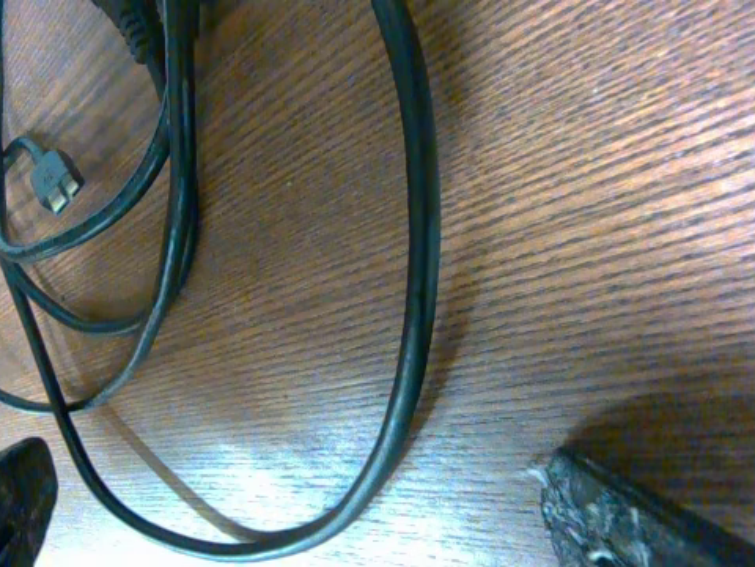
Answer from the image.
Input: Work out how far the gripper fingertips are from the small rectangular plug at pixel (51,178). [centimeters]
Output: 15.2 centimeters.
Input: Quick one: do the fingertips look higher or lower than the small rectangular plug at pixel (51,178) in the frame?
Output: Lower.
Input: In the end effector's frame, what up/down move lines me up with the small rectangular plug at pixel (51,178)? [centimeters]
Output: Up: 2.8 centimeters.
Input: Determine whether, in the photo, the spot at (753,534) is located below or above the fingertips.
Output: Below.
